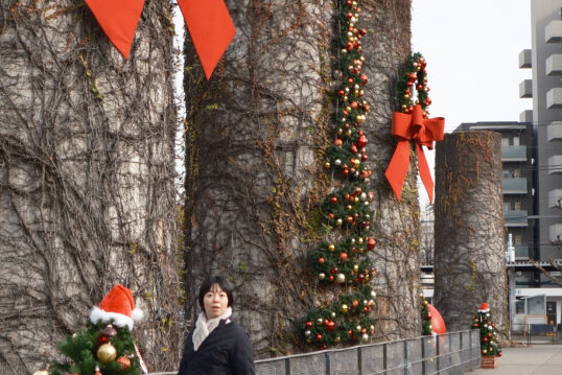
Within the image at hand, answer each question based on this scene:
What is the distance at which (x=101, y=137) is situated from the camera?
7.32 m

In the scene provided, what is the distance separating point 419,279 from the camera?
19.6 m

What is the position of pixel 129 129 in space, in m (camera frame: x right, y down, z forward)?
(-1.08, -0.42, 7.48)

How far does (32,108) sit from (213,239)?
7.14 metres

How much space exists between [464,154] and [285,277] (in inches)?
856

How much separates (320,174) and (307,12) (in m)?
2.21

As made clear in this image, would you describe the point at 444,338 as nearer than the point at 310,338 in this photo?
No

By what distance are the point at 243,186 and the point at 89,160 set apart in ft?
22.5

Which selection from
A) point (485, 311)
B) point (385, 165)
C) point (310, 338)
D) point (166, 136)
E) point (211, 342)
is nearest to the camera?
point (211, 342)

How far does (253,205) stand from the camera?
1404 cm

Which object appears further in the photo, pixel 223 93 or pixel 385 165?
pixel 385 165

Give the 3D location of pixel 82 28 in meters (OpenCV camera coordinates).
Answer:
(-1.37, -1.10, 7.29)

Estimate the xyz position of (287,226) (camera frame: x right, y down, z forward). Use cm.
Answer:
(9, 51, 1404)

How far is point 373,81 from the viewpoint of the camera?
19485 millimetres

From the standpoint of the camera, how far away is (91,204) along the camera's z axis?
7.22 metres

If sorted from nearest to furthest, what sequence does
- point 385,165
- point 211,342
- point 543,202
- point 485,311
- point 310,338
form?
point 211,342 → point 310,338 → point 385,165 → point 485,311 → point 543,202

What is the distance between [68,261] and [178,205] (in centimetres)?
136

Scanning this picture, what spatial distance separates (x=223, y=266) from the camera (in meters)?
14.1

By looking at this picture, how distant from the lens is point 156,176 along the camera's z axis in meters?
7.70

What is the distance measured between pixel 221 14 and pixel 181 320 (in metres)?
2.58

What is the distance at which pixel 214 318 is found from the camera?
6657 mm

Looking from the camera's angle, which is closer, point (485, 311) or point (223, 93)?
point (223, 93)

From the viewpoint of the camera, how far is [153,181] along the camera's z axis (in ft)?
25.1
